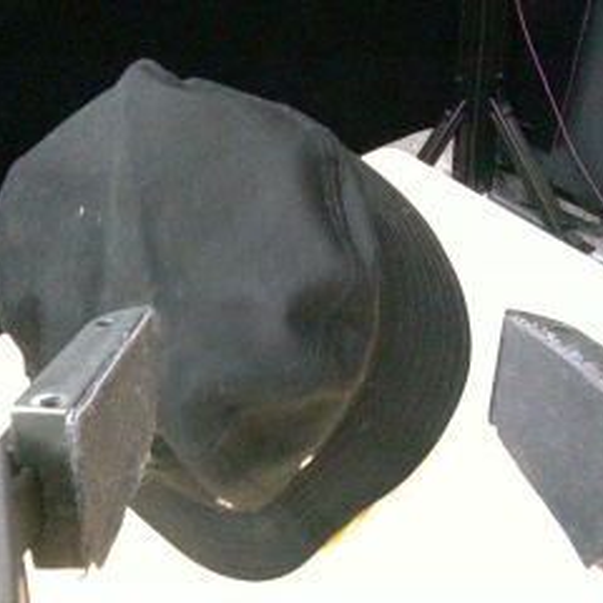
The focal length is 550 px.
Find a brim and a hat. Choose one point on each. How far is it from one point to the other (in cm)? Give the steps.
Brim: at (249, 546), depth ≈ 30.0 cm
Hat: at (192, 207), depth ≈ 19.1 cm
Offset across the image ≈ 16.9 cm
Depth offset = 30.0 − 19.1 = 10.9 cm
Total distance = √(offset across the image² + depth offset²) = √(16.9² + 10.9²) = 20.1 cm
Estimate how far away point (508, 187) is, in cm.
155.4
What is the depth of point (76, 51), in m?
0.965
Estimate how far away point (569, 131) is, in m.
1.325
